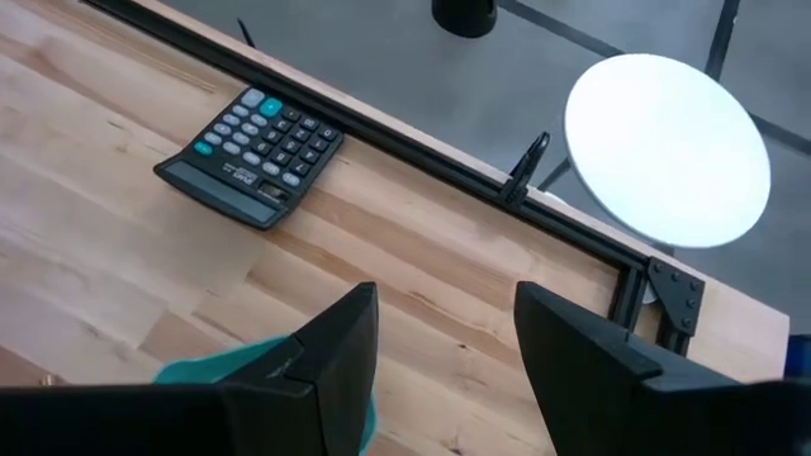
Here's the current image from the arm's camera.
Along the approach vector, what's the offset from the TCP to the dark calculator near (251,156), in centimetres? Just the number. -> 29.6
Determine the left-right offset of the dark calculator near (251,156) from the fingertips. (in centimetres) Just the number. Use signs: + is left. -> 16.6
